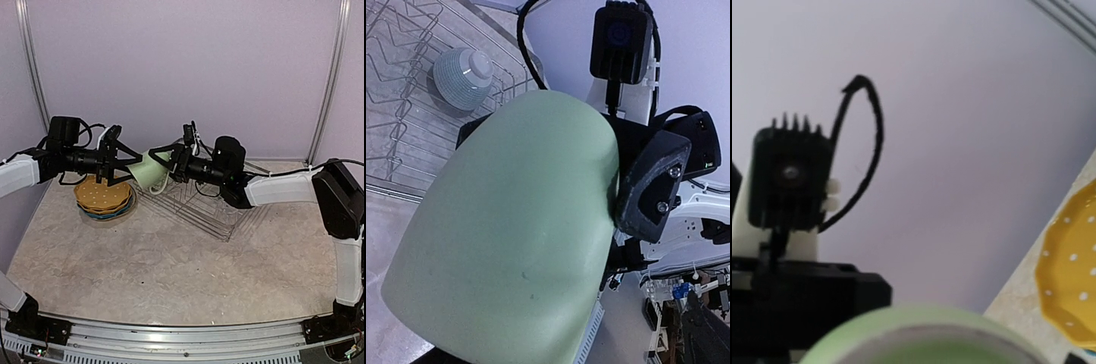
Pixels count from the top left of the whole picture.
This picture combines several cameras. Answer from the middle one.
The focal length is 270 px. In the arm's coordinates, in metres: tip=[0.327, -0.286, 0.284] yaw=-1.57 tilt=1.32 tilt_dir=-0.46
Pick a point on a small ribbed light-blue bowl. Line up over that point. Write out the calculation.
Small ribbed light-blue bowl: pixel (462, 76)
Where the gripper would land: (374, 303)
Error right in the picture: about -0.014 m (measured parallel to the ground, though from here the point appears right of the landing spot)
Error up in the picture: about 0.311 m
Picture right, in the arm's axes = (cos(yaw), sin(yaw)) = (cos(-1.57), sin(-1.57)) = (0.001, -1.000)
Picture up, in the arm's axes = (-sin(yaw), cos(yaw)) = (1.000, 0.001)
Move = error right * picture right + error up * picture up = -0.014 * (0.001, -1.000) + 0.311 * (1.000, 0.001) = (0.311, 0.014) m
Target = tip + move = (0.327, -0.286) + (0.311, 0.014) = (0.638, -0.272) m
Length of the move = sqrt(0.311^2 + 0.014^2) = 0.311 m
Lined up already (within 0.02 m)? 0.311 >= 0.02, so no
